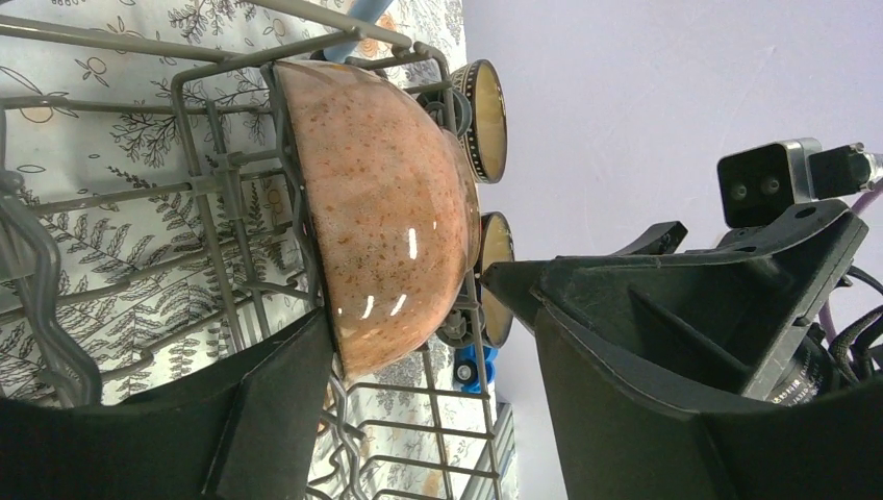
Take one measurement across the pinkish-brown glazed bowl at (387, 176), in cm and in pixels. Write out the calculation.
Real size ≈ 9.8 cm
Edges: (363, 71), (422, 342)
Size in the image = sqrt((422 - 363)^2 + (342 - 71)^2) = 277 px
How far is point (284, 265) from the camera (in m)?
0.242
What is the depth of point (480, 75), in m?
0.409
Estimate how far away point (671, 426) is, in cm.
6.2
